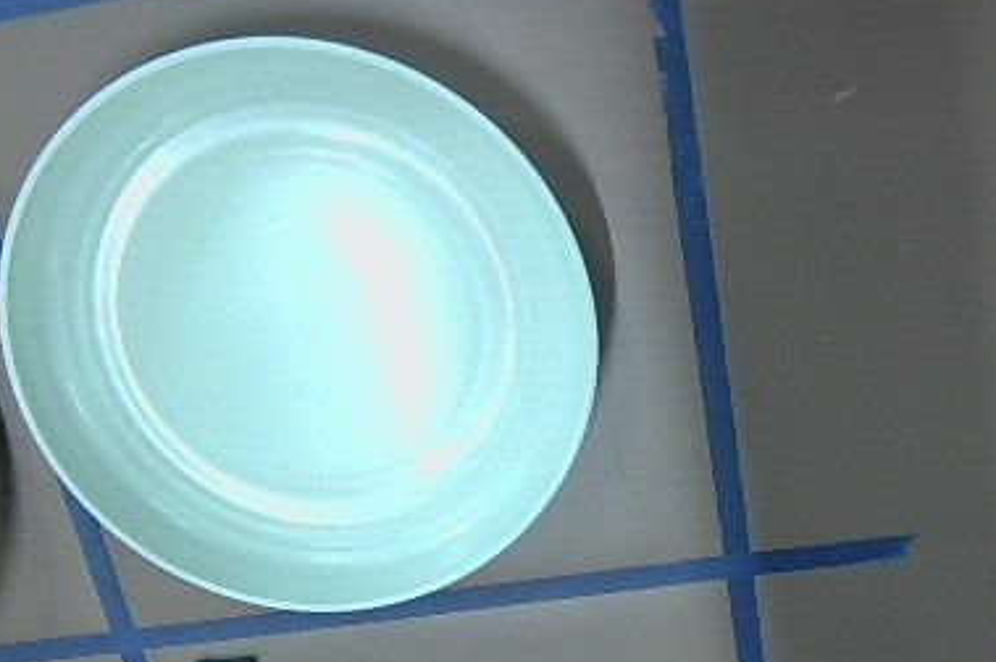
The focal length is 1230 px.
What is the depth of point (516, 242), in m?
0.394
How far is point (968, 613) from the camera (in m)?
0.449
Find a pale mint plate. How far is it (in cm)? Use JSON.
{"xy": [300, 313], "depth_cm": 41.5}
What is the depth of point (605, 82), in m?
0.387
